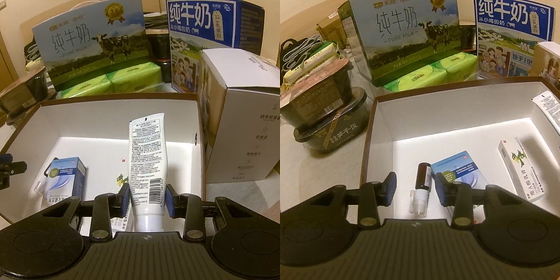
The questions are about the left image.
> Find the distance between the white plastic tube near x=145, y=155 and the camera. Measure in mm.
149mm.
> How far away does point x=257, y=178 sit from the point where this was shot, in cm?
22.8cm.
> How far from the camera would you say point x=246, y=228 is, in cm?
5.0cm.
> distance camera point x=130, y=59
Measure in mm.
397mm.
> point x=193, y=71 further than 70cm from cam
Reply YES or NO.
NO.
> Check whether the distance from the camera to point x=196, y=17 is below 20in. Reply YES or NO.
YES.
